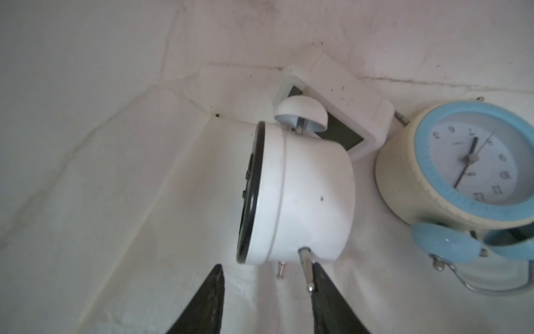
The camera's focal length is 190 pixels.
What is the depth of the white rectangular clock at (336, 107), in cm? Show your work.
Real size ≈ 7.8 cm
Edge pixels: (284, 68), (383, 143)
Apparent size = √((383 − 284)² + (143 − 68)²) = 124 px
Distance from the camera = focal length × real size / apparent size = 190 × 7.8 / 124 = 12.0 cm
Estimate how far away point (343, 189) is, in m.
0.09
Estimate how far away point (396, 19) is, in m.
0.13
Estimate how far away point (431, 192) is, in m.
0.11
